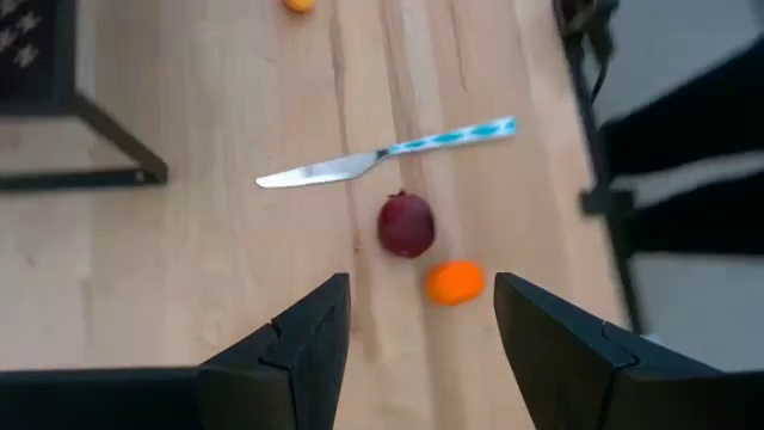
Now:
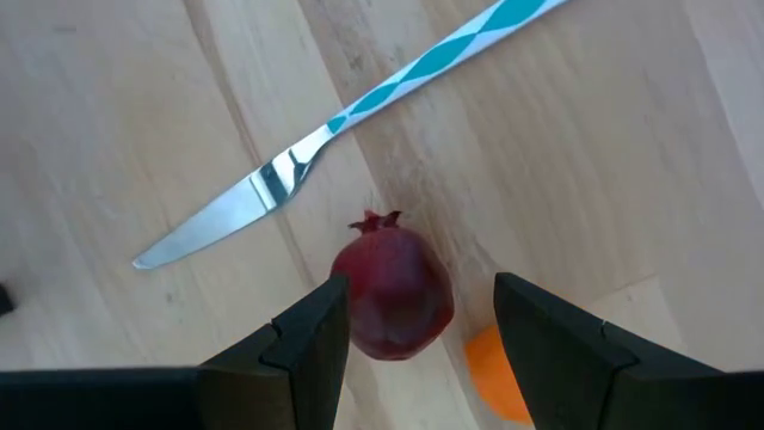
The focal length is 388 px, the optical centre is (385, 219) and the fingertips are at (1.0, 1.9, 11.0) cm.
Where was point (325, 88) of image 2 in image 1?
[390, 131]
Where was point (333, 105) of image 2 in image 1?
[392, 140]
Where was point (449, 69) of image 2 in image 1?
[451, 144]
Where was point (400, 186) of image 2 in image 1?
[414, 189]
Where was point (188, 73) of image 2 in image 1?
[323, 99]
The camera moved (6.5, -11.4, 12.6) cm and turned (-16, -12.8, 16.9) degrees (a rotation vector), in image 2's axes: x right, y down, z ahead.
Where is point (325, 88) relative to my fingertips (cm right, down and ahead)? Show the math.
In image 1: (390, 131)
Lens distortion: small
Without the rotation = (390, 131) rotated by (16, 12.8, -16.9) degrees = (436, -7)
Parallax in x = 436 - 325 = 111 px
Pixels from centre = 436 - 385 = 51 px
Depth = (focal length * move right - pixels from centre * move ahead) / parallax = (388 * 6.5 - 51 * 12.6) / 111 = (2522 - 642.6) / 111 = 1879.4 / 111 = 16.9 cm
Right of the camera = (x - centre x) * depth / focal length = (325 - 385) * 16.9 / 388 = -2.6 cm
Down from the camera = (y - centre y) * depth / focal length = (88 - 219) * 16.9 / 388 = -5.7 cm
From the fingertips = (right, down, depth) - fingertips = (-2.6, -5.7, 16.9) - (1.0, 1.9, 11.0) = (-3.6, -7.6, 5.9) cm
Between the fingers? no
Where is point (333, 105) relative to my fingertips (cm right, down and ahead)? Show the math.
In image 1: (392, 140)
Lens distortion: small
Without the rotation = (392, 140) rotated by (16, 12.8, -16.9) degrees = (441, 3)
Parallax in x = 441 - 333 = 108 px
Pixels from centre = 441 - 385 = 56 px
Depth = (focal length * move right - pixels from centre * move ahead) / parallax = (388 * 6.5 - 56 * 12.6) / 108 = (2522 - 705.6) / 108 = 1816.4 / 108 = 16.8 cm
Right of the camera = (x - centre x) * depth / focal length = (333 - 385) * 16.8 / 388 = -2.3 cm
Down from the camera = (y - centre y) * depth / focal length = (105 - 219) * 16.8 / 388 = -4.9 cm
From the fingertips = (right, down, depth) - fingertips = (-2.3, -4.9, 16.8) - (1.0, 1.9, 11.0) = (-3.3, -6.8, 5.8) cm
Between the fingers? no
